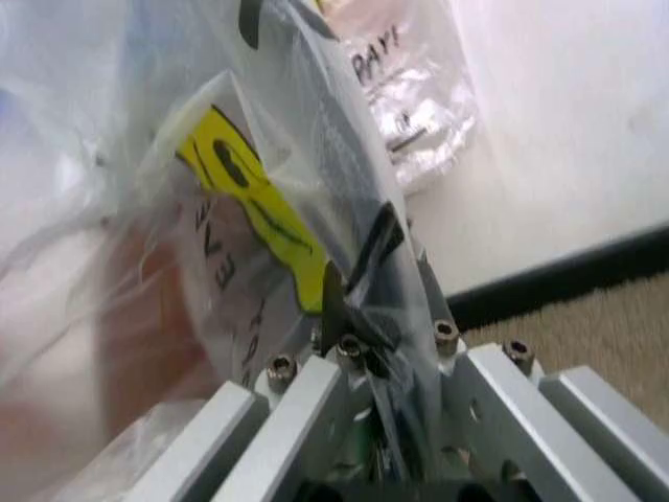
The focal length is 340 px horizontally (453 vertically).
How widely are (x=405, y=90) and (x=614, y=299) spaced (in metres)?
0.309

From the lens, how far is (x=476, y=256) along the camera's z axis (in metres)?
0.424

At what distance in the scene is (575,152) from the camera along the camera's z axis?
355 millimetres

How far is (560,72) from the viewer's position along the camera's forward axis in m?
0.328

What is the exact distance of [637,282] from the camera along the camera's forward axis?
15.45 inches

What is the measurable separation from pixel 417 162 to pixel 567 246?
0.201 meters

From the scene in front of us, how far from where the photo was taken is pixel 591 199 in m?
0.372

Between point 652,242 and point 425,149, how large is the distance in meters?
0.271

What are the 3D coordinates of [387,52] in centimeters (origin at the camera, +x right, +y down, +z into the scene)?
(5.5, -14.9, 33.6)

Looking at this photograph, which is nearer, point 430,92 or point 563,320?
point 430,92

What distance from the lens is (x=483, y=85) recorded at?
34.4 centimetres

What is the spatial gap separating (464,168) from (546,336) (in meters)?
0.185

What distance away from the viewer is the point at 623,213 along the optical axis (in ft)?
1.221

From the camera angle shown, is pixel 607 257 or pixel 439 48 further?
pixel 607 257

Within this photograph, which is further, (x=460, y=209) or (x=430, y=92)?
(x=460, y=209)

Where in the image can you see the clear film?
(105, 126)

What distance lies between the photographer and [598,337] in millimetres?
378

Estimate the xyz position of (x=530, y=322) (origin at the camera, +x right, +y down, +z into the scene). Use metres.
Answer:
(0.253, 0.066, 0.429)
